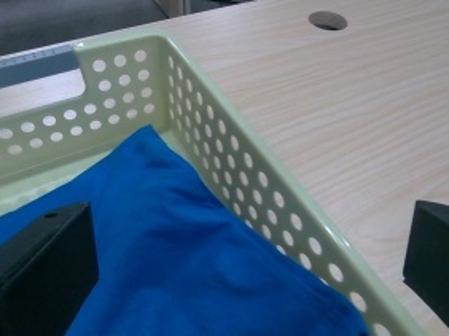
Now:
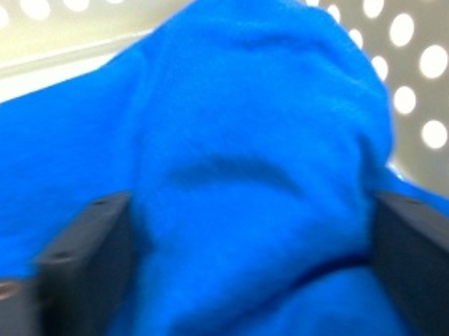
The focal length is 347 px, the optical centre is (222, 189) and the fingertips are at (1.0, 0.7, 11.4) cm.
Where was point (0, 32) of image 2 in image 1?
[17, 156]
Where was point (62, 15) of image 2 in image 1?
[48, 144]
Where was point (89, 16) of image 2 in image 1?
[63, 142]
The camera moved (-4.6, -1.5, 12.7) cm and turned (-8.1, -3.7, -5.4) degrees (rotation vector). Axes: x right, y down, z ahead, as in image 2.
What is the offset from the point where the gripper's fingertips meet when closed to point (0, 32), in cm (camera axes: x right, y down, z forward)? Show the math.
Same point in image 1: (17, 156)
Lens distortion: small
With the camera's turn undone = (17, 156) rotated by (8.1, 3.7, 5.4) degrees = (47, 89)
Parallax in y = 89 - 32 = 57 px
Pixels from centre = 89 - 189 = -100 px
Depth = (focal length · move down - pixels from centre · move ahead) / parallax = (347 · (-1.5) - (-100) · 12.7) / 57 = (-520.5 - (-1270)) / 57 = 749.5 / 57 = 13.1 cm
Right of the camera ≈ -8.5 cm
Down from the camera ≈ -6.1 cm
Offset = (right, down, depth) - fingertips = (-8.5, -6.1, 13.1) - (1.0, 0.7, 11.4) = (-9.5, -6.8, 1.7) cm
Between the fingers? no
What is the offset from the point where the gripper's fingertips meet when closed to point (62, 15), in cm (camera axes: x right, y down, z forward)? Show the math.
Same point in image 1: (48, 144)
Lens distortion: small
With the camera's turn undone = (48, 144) rotated by (8.1, 3.7, 5.4) degrees = (77, 80)
Parallax in y = 80 - 15 = 65 px
Pixels from centre = 80 - 189 = -109 px
Depth = (focal length · move down - pixels from centre · move ahead) / parallax = (347 · (-1.5) - (-109) · 12.7) / 65 = (-520.5 - (-1384.3)) / 65 = 863.8 / 65 = 13.3 cm
Right of the camera = (x - centre x) · depth / focal length = (62 - 222) · 13.3 / 347 = -6.1 cm
Down from the camera = (y - centre y) · depth / focal length = (15 - 189) · 13.3 / 347 = -6.7 cm
Offset = (right, down, depth) - fingertips = (-6.1, -6.7, 13.3) - (1.0, 0.7, 11.4) = (-7.1, -7.4, 1.9) cm
Between the fingers? no
